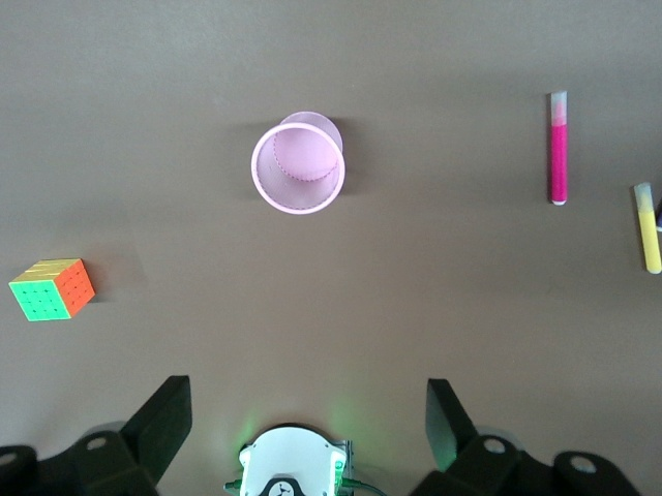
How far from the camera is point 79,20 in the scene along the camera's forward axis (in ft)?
1.38

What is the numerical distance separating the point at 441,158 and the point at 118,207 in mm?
411

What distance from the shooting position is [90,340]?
2.020ft

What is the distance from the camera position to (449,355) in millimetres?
605

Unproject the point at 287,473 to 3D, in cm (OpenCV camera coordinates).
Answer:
(-7.5, 35.5, 63.7)

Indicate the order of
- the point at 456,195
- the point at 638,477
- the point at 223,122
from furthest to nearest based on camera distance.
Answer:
the point at 638,477 → the point at 456,195 → the point at 223,122

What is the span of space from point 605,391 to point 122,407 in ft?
2.60

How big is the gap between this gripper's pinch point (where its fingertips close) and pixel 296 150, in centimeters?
35.8

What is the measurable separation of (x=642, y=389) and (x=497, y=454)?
70.3 centimetres

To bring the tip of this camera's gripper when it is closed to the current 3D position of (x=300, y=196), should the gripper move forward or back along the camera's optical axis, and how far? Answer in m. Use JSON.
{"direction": "forward", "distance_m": 0.278}

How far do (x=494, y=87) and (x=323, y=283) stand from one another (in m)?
0.32

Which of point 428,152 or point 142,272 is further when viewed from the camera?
point 142,272

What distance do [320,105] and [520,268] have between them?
13.21 inches

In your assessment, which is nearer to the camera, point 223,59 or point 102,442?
point 102,442

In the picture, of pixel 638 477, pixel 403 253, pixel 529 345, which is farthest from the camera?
pixel 638 477

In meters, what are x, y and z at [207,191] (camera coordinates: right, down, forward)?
(-0.159, -0.076, 0.502)

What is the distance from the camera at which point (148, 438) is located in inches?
4.66

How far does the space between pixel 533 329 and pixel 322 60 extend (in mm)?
463

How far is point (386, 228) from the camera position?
51.6 cm

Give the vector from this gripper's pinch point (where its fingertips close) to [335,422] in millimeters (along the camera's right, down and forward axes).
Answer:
(13, 226, 513)

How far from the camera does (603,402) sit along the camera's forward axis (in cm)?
63.9

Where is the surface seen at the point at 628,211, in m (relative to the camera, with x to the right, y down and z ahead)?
(0.366, -0.051, 0.494)

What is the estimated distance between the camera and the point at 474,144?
0.47 meters

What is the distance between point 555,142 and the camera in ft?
1.48

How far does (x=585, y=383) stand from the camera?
622mm

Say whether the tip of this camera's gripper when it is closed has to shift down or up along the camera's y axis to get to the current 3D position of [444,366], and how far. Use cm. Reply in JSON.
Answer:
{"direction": "down", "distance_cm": 11.3}

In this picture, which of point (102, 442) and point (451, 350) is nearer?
point (102, 442)
